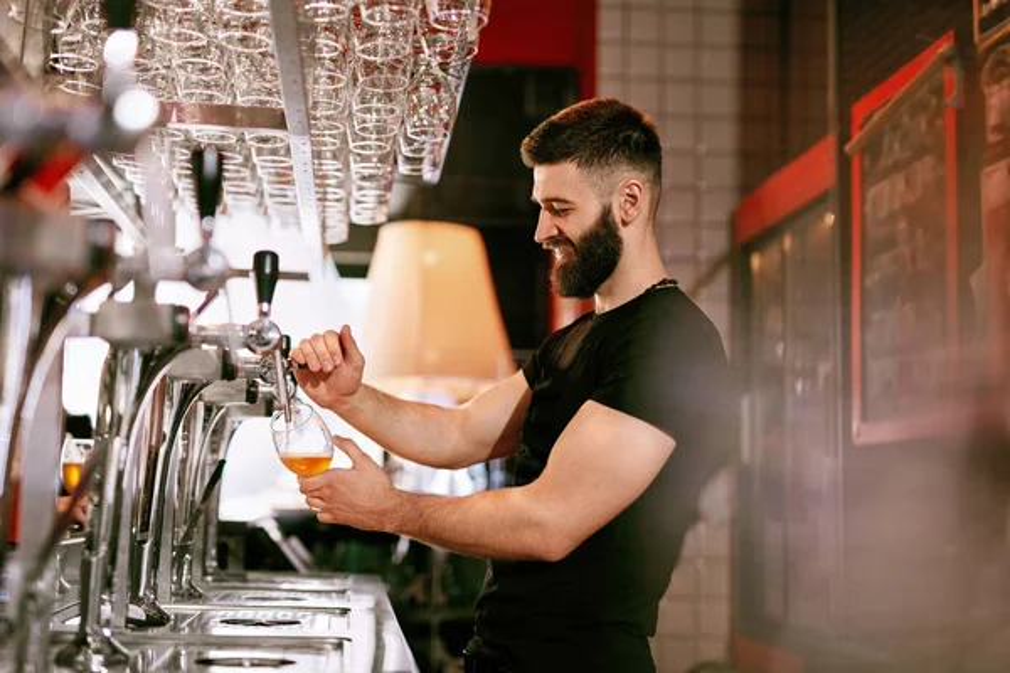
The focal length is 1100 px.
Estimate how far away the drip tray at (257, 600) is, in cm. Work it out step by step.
Edges: (172, 602), (372, 606)
Actual size: about 34.2 cm
Size in the image = sqrt((372 - 172)^2 + (606 - 602)^2) = 200 px
Depth = focal length * actual size / size in the image = 1100 * 34.2 / 200 = 188.1 cm
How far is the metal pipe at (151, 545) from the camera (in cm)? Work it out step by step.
Edges: (186, 383), (143, 627)
Actual size: about 33.5 cm
Size in the image = sqrt((186 - 143)^2 + (627 - 383)^2) = 248 px
Depth = focal length * actual size / size in the image = 1100 * 33.5 / 248 = 148.6 cm
